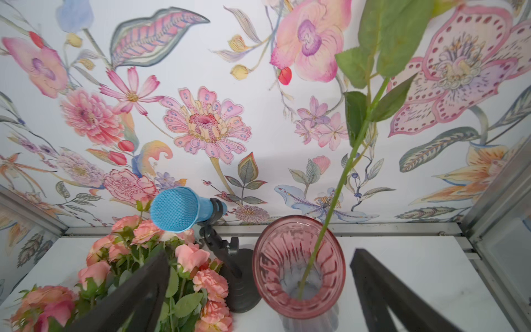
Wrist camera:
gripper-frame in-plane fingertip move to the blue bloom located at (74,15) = left 9 in and up 5 in
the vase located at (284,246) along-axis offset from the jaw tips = 4 in
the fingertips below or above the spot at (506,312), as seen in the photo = above
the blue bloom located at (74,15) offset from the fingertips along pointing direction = 9 in
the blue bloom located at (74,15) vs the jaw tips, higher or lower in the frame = higher
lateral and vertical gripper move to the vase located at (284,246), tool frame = right 1 in and down 4 in
